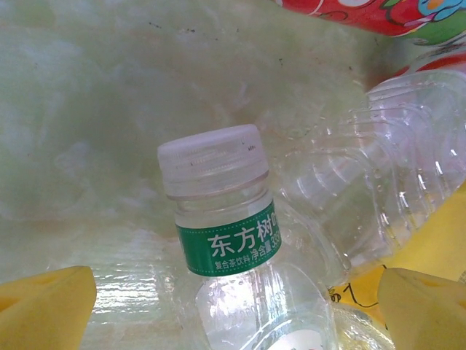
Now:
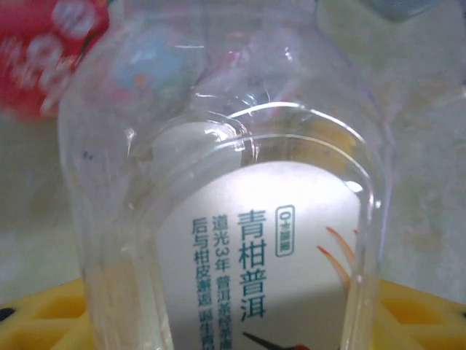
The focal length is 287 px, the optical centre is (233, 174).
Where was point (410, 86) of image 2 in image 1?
out of view
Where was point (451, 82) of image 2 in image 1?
out of view
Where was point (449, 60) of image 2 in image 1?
out of view
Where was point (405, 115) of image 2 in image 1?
out of view
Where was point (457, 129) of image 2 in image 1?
out of view
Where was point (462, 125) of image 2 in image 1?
out of view
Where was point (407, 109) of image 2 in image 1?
out of view
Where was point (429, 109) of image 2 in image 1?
out of view
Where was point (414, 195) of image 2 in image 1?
out of view
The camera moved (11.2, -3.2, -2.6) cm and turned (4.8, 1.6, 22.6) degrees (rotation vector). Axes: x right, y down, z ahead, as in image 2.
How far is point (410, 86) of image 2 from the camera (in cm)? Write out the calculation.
Same point in image 1: out of view, so can't triangulate
Depth by eye ≈ 39.9 cm
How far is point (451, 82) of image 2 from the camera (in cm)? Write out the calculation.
Same point in image 1: out of view, so can't triangulate
Depth by eye ≈ 45.9 cm
